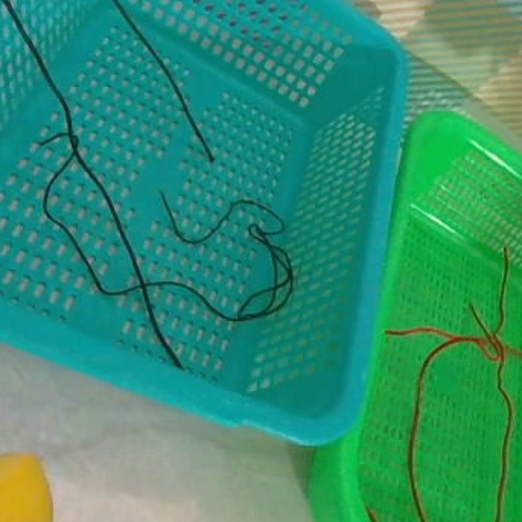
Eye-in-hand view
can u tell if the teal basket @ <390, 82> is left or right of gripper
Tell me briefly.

Should be right.

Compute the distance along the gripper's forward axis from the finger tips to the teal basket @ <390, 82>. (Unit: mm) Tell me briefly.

About 414 mm along the axis.

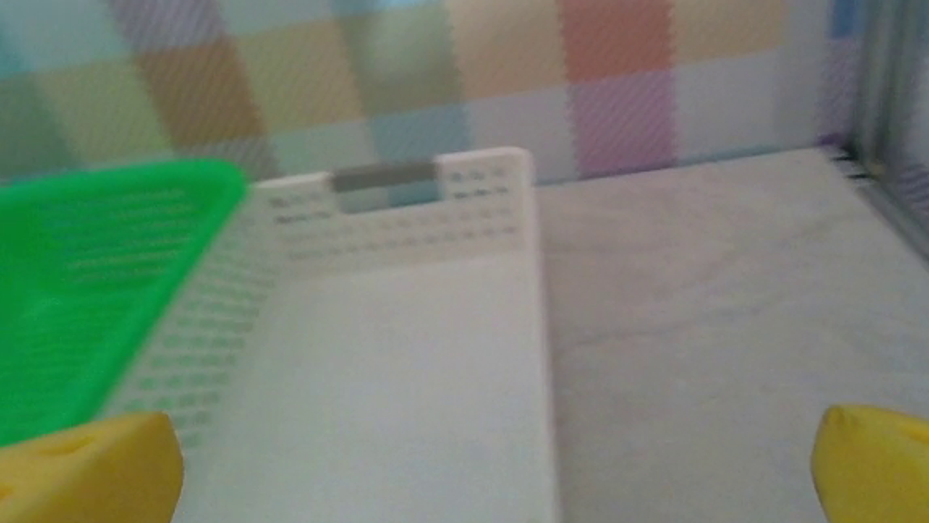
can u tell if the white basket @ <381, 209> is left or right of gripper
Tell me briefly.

Should be left.

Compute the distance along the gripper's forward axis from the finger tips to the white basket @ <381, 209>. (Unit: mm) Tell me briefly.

About 342 mm along the axis.

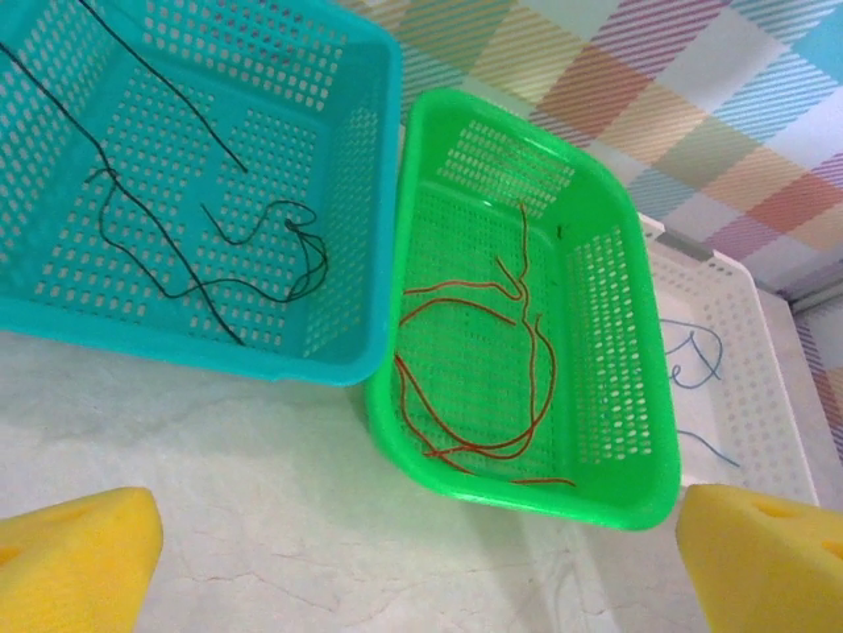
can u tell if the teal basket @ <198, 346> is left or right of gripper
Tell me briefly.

Should be left.

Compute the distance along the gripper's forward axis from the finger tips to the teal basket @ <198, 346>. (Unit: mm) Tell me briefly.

About 170 mm along the axis.

